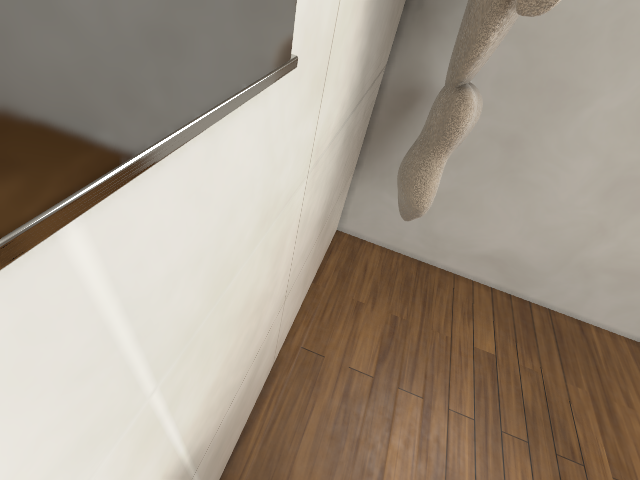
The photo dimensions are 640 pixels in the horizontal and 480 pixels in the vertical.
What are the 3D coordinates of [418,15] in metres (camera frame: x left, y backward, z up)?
(-0.459, -1.512, 1.047)

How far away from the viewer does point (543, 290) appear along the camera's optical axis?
7.417ft

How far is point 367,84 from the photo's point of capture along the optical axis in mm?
1301

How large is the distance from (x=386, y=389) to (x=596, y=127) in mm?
1665

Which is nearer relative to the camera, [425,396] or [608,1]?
[608,1]

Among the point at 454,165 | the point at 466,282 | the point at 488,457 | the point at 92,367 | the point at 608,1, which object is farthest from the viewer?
the point at 466,282

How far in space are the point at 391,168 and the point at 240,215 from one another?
169.5 centimetres

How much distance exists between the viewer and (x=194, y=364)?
0.552 metres

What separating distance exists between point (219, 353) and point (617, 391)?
2489mm

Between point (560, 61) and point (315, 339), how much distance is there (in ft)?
5.903

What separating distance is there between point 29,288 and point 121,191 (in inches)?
3.46

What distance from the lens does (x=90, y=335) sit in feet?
0.912

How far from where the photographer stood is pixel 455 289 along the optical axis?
7.581 feet

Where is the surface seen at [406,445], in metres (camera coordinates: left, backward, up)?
(-0.413, -1.548, -0.981)

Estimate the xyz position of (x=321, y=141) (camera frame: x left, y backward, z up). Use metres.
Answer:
(-0.004, -0.871, 0.265)

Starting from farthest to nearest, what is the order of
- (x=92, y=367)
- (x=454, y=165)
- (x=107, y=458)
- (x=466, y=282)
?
(x=466, y=282), (x=454, y=165), (x=107, y=458), (x=92, y=367)

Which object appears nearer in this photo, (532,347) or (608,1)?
(608,1)

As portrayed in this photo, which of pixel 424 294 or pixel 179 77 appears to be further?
pixel 424 294

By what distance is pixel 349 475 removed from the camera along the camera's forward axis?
1.423 metres

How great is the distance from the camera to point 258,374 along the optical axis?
4.323 ft

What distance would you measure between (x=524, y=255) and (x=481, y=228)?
1.131ft

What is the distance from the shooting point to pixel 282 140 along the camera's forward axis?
0.568 metres

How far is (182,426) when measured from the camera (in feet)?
2.007
